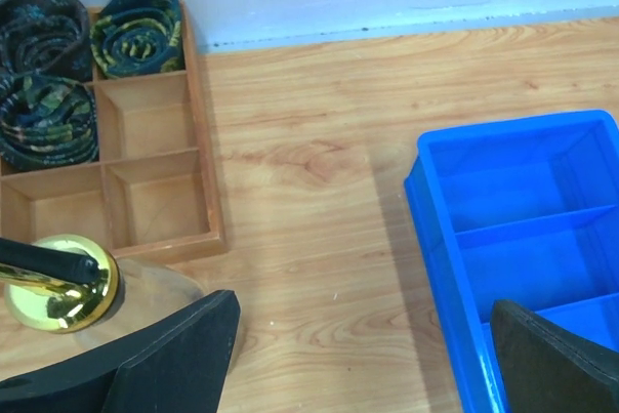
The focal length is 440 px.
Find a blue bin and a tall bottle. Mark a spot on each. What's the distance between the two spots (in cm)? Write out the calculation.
Blue bin: at (539, 235), depth ≈ 46.0 cm
Tall bottle: at (83, 294), depth ≈ 14.9 cm
Offset across the image ≈ 28.0 cm
Depth offset = 46.0 - 14.9 = 31.1 cm
Straight-line distance = sqrt(offset across the image^2 + depth offset^2) = sqrt(28.0^2 + 31.1^2) = 41.8 cm
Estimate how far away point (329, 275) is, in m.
0.431
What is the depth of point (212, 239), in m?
0.381
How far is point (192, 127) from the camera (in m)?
0.454
